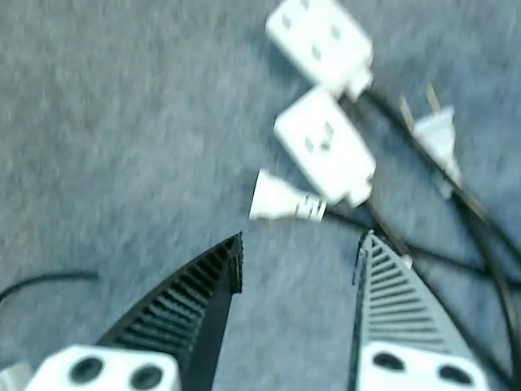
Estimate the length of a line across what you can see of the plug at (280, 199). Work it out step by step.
Actual size ≈ 3.8 cm
Endpoints: (254, 193), (325, 209)
Apparent size = sqrt((325 - 254)^2 + (209 - 193)^2) = 73 px
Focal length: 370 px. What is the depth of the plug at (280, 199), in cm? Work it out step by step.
Distance from the camera = focal length * actual size / apparent size = 370 * 3.8 / 73 = 19.3 cm
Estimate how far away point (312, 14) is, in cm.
17.8
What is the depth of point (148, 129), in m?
0.219
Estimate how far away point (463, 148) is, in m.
0.186
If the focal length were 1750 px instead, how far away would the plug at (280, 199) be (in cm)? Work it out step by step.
Distance from the camera = focal length * actual size / apparent size = 1750 * 3.8 / 73 = 91.1 cm
